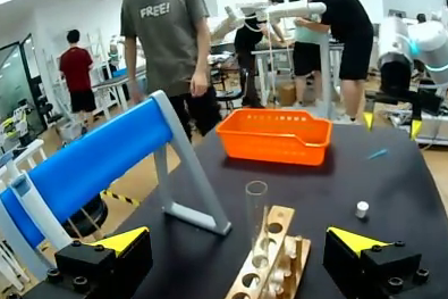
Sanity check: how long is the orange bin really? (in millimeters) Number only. 322
